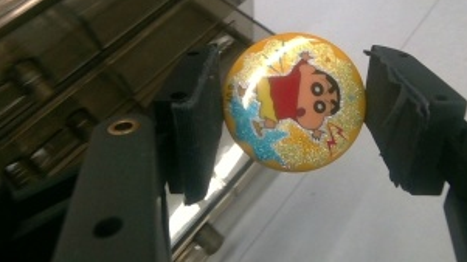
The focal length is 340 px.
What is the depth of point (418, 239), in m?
0.163
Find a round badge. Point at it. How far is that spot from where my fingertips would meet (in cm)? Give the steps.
Where the fingertips would meet: at (286, 89), depth ≈ 10.8 cm
Round badge: at (292, 89), depth ≈ 9.3 cm
Ahead = object depth - fingertip depth = 9.3 - 10.8 = -1.5 cm
Right of the fingertips ≈ 0.1 cm
Down from the fingertips ≈ 0.1 cm
Straight-line distance = √(ahead² + right² + down²) = √((-1.5)² + 0.1² + 0.1²) = 1.5 cm
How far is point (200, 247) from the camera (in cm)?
14.2
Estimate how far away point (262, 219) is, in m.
0.166
